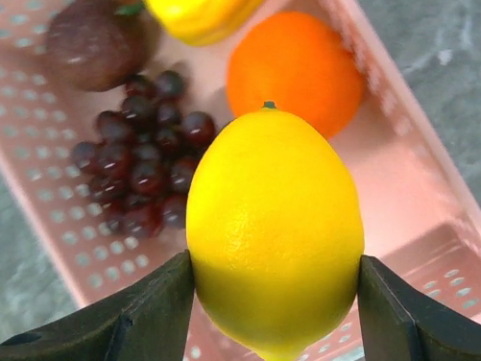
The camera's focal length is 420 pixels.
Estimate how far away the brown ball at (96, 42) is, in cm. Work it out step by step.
True size ~ 6.4 cm
Endpoints: (48, 64), (142, 22)
Size in pixels = sqrt((142 - 48)**2 + (64 - 22)**2) = 103 px
Distance from the camera = focal length * true size / size in pixels = 420 * 6.4 / 103 = 26.1 cm
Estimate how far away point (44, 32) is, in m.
0.28
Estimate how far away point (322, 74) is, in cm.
21.2
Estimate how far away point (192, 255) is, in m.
0.13
